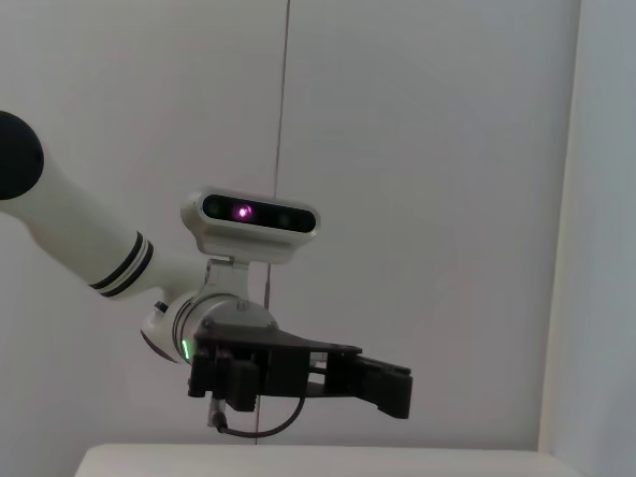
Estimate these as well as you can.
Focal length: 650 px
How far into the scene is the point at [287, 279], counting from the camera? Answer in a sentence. In this image, the depth of the point at [287, 279] is roughly 0.768 m.
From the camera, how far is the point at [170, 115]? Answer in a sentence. The image puts the point at [170, 115] at a depth of 0.735 m.
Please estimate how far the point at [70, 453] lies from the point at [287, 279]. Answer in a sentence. The real-world distance between the point at [70, 453] and the point at [287, 279] is approximately 0.316 m.
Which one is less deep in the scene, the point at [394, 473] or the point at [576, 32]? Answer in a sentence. From the camera's viewpoint, the closer of the point at [394, 473] and the point at [576, 32] is the point at [394, 473].
